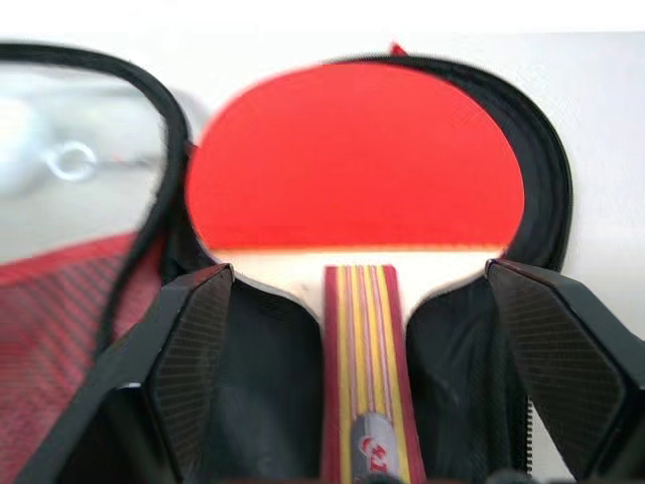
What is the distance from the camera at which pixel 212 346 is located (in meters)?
0.085

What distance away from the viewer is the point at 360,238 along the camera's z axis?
15.8cm

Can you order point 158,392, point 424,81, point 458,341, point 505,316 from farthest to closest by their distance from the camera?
point 424,81 > point 458,341 > point 505,316 > point 158,392

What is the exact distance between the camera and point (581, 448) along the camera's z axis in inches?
2.67

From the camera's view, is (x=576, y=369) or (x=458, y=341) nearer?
(x=576, y=369)

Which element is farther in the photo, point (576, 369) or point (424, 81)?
point (424, 81)

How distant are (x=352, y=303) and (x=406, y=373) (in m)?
0.030

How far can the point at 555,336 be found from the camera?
0.243 feet

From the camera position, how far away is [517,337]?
0.296 ft

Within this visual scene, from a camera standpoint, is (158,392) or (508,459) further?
(508,459)

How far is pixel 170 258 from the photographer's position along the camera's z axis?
0.169m

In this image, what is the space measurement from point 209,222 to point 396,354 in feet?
0.282

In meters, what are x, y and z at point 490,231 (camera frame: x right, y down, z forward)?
(0.069, -0.004, 0.157)

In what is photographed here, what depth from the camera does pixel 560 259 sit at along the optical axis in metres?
0.176

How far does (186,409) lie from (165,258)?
0.362 feet

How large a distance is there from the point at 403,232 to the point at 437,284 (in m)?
0.025

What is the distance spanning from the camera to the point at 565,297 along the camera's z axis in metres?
0.073

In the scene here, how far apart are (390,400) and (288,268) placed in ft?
0.194

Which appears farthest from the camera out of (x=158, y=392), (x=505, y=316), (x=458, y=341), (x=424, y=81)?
(x=424, y=81)

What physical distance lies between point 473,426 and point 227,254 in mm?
106

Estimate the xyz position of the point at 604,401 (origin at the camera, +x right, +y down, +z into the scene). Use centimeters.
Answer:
(4.6, 2.5, 6.2)

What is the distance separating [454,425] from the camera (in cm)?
13.2

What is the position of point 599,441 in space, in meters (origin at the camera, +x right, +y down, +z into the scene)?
(0.046, 0.032, 0.064)
